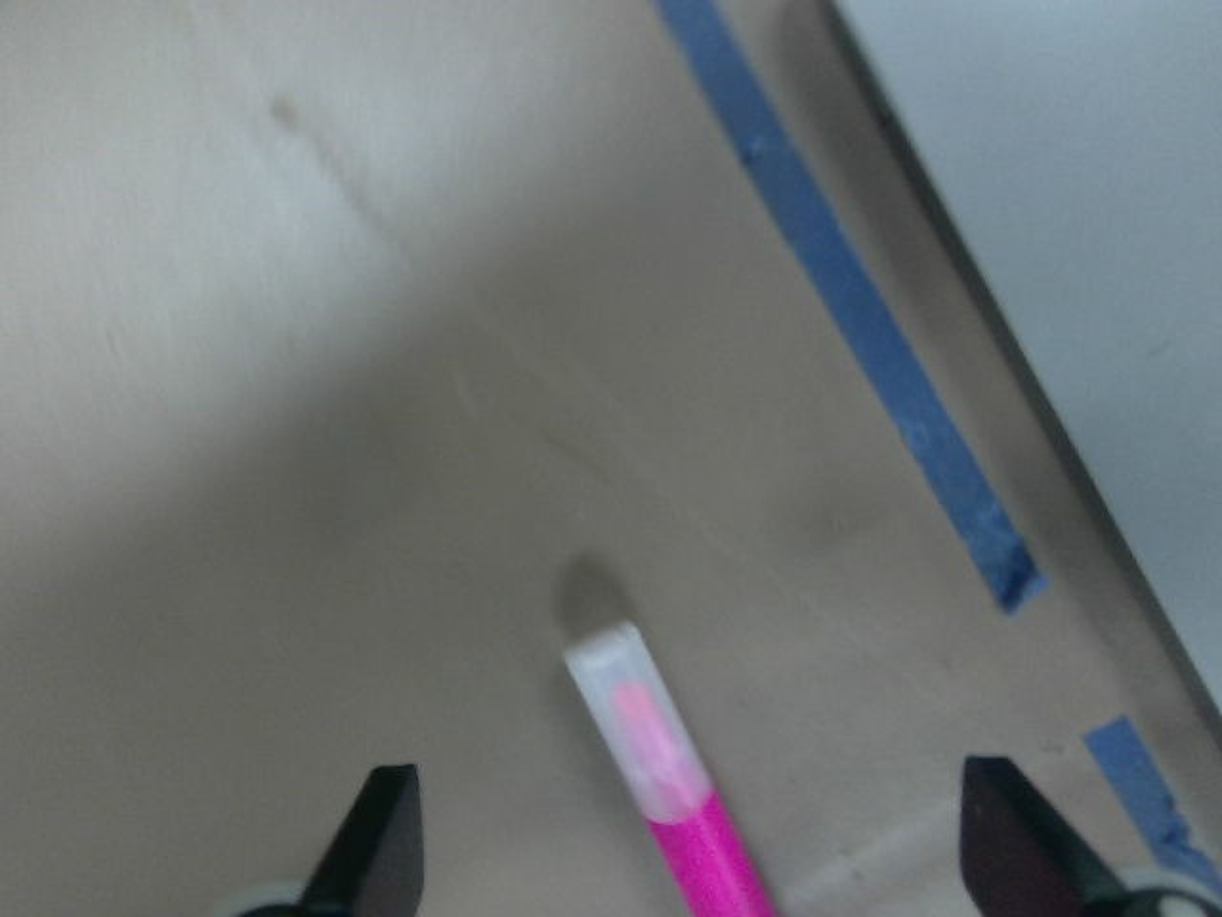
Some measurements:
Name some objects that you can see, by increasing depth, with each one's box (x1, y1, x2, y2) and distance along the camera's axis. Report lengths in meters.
- blue tape strip: [657, 0, 1044, 613], 0.170 m
- pink marker: [565, 623, 773, 917], 0.179 m
- blue tape strip: [1085, 716, 1222, 896], 0.186 m

